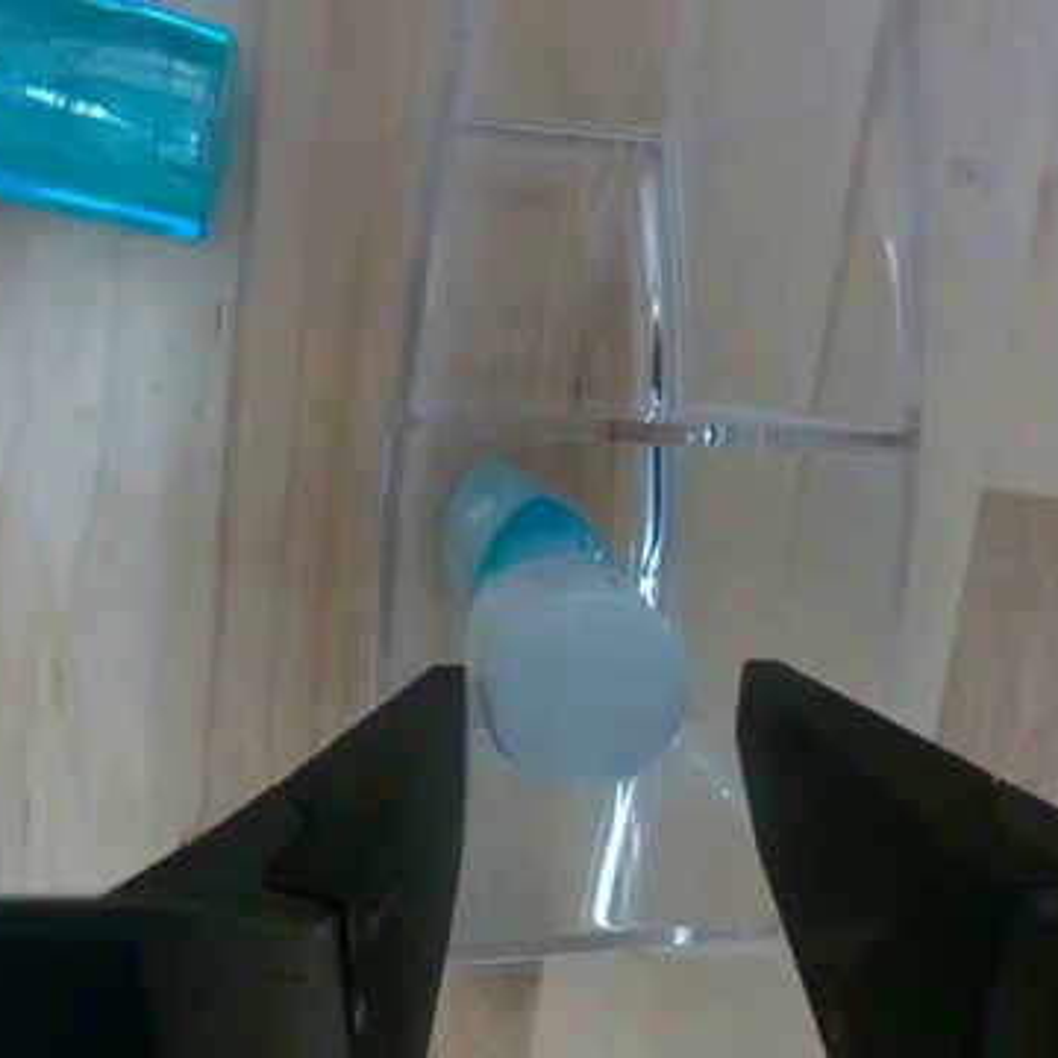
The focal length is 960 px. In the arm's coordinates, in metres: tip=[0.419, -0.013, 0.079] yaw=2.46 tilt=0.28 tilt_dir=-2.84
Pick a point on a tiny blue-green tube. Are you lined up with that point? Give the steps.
Tiny blue-green tube: at (45, 104)
Where the gripper would land: (614, 704)
Error right in the picture ~ -0.076 m
Error up in the picture ~ 0.083 m
Picture right, in the arm's axes = (cos(yaw), sin(yaw)) = (cos(2.46), sin(2.46)) = (-0.777, 0.630)
Picture up, in the arm's axes = (-sin(yaw), cos(yaw)) = (-0.630, -0.777)
Move = error right * picture right + error up * picture up = -0.076 * (-0.777, 0.630) + 0.083 * (-0.630, -0.777) = (0.007, -0.112) m
Target = tip + move = (0.419, -0.013) + (0.007, -0.112) = (0.426, -0.125) m
Length of the move = sqrt(0.007**2 + (-0.112)**2) = 0.112 m
Lined up (within 0.02 m)? 0.112 >= 0.02, so no
